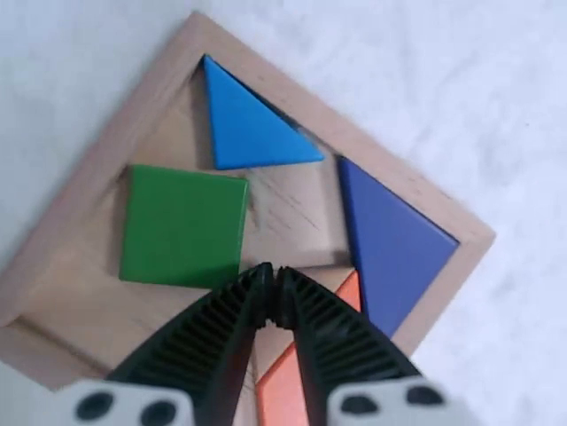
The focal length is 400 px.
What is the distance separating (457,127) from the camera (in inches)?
5.43

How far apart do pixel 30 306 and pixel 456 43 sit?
0.542 ft

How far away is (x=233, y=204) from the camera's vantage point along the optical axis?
128 millimetres

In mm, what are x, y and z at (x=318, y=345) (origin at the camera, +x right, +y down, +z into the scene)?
(9, 30, 89)

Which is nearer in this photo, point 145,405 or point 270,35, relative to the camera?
point 145,405

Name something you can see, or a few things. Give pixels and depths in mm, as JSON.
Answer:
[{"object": "green square", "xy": [183, 227], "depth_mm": 128}, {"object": "dark blue triangle", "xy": [390, 242], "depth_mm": 132}, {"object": "tray", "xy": [107, 146], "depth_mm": 130}, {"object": "light blue triangle", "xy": [246, 124], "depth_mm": 127}]

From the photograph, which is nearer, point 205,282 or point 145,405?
point 145,405

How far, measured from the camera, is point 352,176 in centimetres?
13.0

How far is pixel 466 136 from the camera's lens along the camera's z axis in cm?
13.8

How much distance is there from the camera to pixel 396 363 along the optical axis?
0.083 m

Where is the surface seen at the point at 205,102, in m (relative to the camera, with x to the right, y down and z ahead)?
(-0.024, -0.034, 0.131)

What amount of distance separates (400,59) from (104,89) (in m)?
0.097

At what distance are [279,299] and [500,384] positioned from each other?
3.67 inches

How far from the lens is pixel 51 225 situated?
0.130 m

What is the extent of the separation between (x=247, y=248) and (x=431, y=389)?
2.92 inches

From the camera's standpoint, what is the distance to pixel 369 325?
0.095 meters

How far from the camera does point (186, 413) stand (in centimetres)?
7.0
